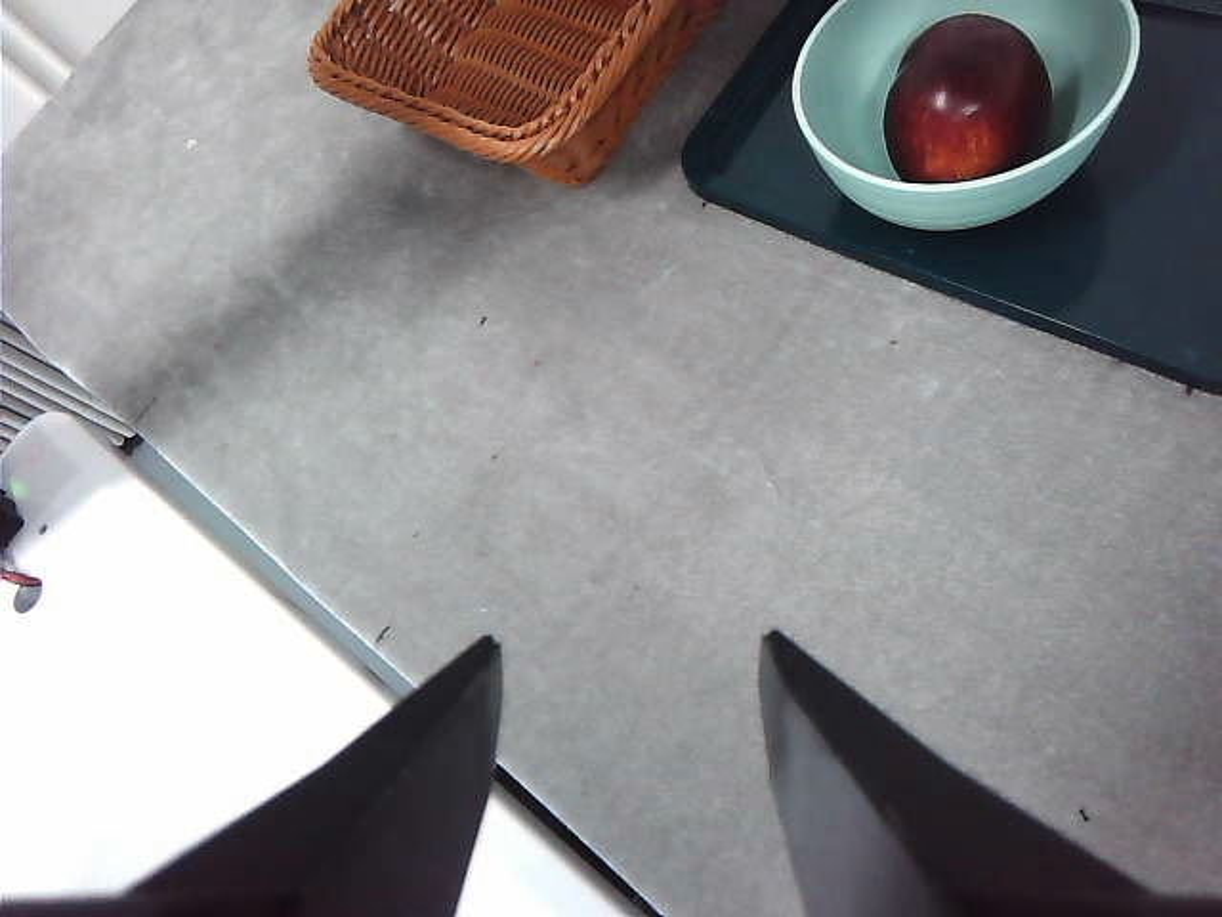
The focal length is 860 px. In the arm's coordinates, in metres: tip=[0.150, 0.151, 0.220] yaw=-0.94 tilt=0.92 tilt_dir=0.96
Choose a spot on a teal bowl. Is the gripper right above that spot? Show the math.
Teal bowl: pixel (1089, 39)
Spot straight below the gripper: (854, 805)
Gap right in the picture: about 0.124 m
Gap up in the picture: about 0.258 m
Picture right, in the arm's axes = (cos(yaw), sin(yaw)) = (cos(-0.94), sin(-0.94)) = (0.590, -0.808)
Picture up, in the arm's axes = (-sin(yaw), cos(yaw)) = (0.808, 0.590)
Move = gap right * picture right + gap up * picture up = 0.124 * (0.590, -0.808) + 0.258 * (0.808, 0.590) = (0.282, 0.052) m
New position = tip + move = (0.150, 0.151) + (0.282, 0.052) = (0.432, 0.203) m
Distance to move = sqrt(0.282^2 + 0.052^2) = 0.287 m
Lined up (within 0.02 m)? 0.287 >= 0.02, so no
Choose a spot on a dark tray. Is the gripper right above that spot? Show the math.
Dark tray: pixel (1110, 266)
Spot straight below the gripper: (854, 805)
Gap right in the picture: about 0.117 m
Gap up in the picture: about 0.184 m
Picture right, in the arm's axes = (cos(yaw), sin(yaw)) = (cos(-0.94), sin(-0.94)) = (0.590, -0.808)
Picture up, in the arm's axes = (-sin(yaw), cos(yaw)) = (0.808, 0.590)
Move = gap right * picture right + gap up * picture up = 0.117 * (0.590, -0.808) + 0.184 * (0.808, 0.590) = (0.218, 0.014) m
New position = tip + move = (0.150, 0.151) + (0.218, 0.014) = (0.368, 0.165) m
Distance to move = sqrt(0.218^2 + 0.014^2) = 0.218 m
Lined up (within 0.02 m)? 0.218 >= 0.02, so no
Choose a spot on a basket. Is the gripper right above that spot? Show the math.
Basket: pixel (531, 85)
Spot straight below the gripper: (854, 805)
Gap right in the picture: about -0.125 m
Gap up in the picture: about 0.363 m
Picture right, in the arm's axes = (cos(yaw), sin(yaw)) = (cos(-0.94), sin(-0.94)) = (0.590, -0.808)
Picture up, in the arm's axes = (-sin(yaw), cos(yaw)) = (0.808, 0.590)
Move = gap right * picture right + gap up * picture up = -0.125 * (0.590, -0.808) + 0.363 * (0.808, 0.590) = (0.220, 0.315) m
New position = tip + move = (0.150, 0.151) + (0.220, 0.315) = (0.370, 0.466) m
Distance to move = sqrt(0.220^2 + 0.315^2) = 0.384 m
Lined up (within 0.02 m)? 0.384 >= 0.02, so no
